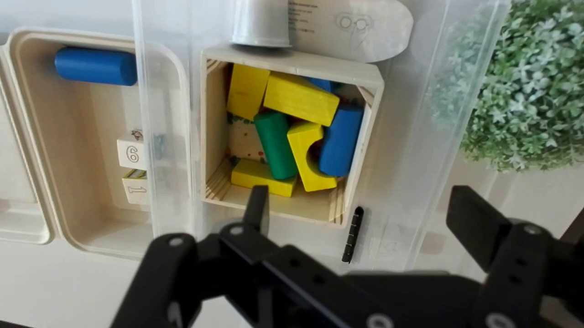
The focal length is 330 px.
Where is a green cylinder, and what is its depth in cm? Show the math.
Position in the image: (270, 122)
Edges: (267, 111), (289, 177)
Size in the image = √((289 − 267)² + (177 − 111)²) = 70 px
Real size ≈ 6.4 cm
Distance = focal length × real size / size in the image = 330 × 6.4 / 70 = 30.2 cm
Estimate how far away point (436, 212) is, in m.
0.355
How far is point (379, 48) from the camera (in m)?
0.277
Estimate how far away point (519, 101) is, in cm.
19.1
